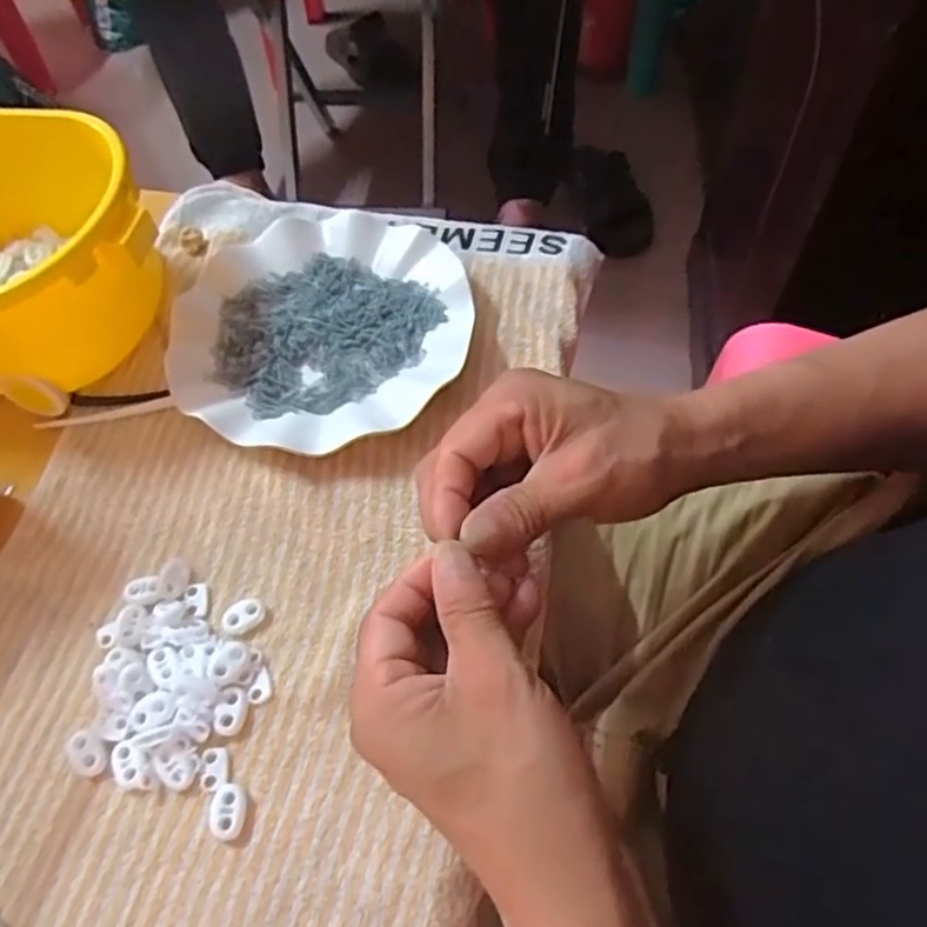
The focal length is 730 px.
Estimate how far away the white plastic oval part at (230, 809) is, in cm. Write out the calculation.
Opposite edges: (234, 783), (220, 840)
True size ≈ 2.6 cm
Size in pixels = √((234 − 220)² + (840 − 783)²) = 59 px
Distance from the camera = focal length × true size ÷ size in pixels = 730 × 2.6 ÷ 59 = 32.2 cm
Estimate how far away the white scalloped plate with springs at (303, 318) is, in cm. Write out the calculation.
Opposite edges: (169, 333), (472, 333)
True size ≈ 18.6 cm
Size in pixels = 472 − 169 = 303 px
Distance from the camera = focal length × true size ÷ size in pixels = 730 × 18.6 ÷ 303 = 44.8 cm
